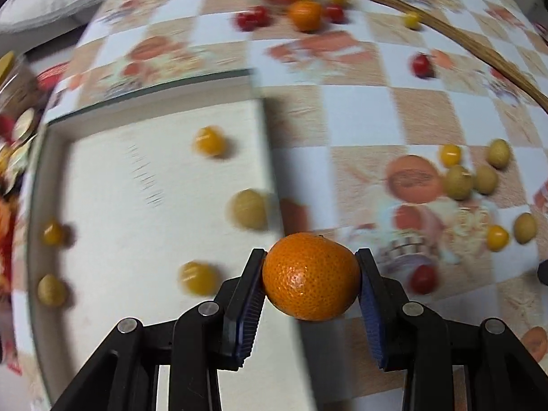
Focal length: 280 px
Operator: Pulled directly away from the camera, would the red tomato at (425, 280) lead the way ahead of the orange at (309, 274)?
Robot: yes
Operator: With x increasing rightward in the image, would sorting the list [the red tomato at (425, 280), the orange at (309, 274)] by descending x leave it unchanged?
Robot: yes
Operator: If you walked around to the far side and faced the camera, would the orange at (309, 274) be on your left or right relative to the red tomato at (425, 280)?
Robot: right
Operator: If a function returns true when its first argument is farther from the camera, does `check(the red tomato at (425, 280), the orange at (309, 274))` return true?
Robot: yes
